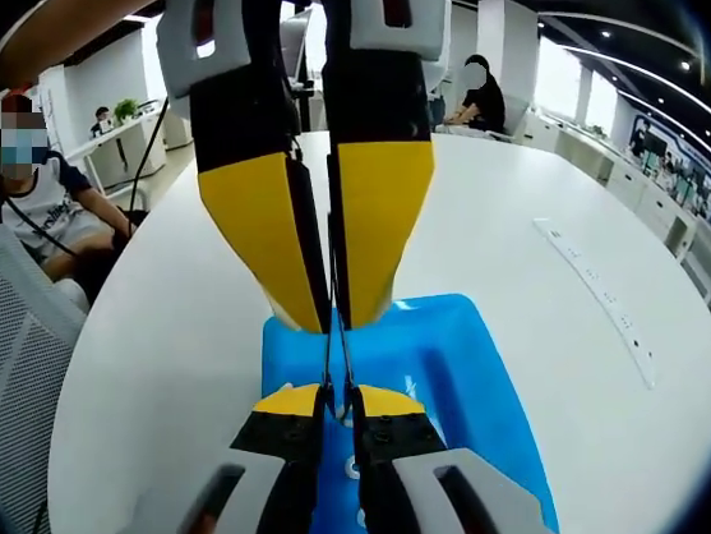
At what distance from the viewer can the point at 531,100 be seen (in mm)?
3052

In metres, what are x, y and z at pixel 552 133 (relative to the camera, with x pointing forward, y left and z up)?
(2.074, -2.146, 1.422)

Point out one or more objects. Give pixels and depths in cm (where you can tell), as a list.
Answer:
- thin dark tweezers (327,359)
- container (467,374): 14.4 cm

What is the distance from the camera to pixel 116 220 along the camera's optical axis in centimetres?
56.5

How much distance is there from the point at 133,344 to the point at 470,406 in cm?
26.1

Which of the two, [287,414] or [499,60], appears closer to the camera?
[287,414]

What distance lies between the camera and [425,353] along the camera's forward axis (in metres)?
0.178

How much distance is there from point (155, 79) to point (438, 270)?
5219 millimetres

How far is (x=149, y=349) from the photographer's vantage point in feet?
0.544

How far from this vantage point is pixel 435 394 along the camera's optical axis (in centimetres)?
15.7

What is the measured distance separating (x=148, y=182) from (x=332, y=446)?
10.992ft

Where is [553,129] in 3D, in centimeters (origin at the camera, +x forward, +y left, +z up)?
(203.8, -215.0, 145.5)

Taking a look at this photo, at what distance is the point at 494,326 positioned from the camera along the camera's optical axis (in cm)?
20.2

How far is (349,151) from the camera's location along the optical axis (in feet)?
0.170

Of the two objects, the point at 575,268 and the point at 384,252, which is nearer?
the point at 384,252

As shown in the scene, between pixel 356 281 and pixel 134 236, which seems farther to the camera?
pixel 134 236

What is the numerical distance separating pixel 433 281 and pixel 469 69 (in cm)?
209.4

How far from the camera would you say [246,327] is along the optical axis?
0.193 m
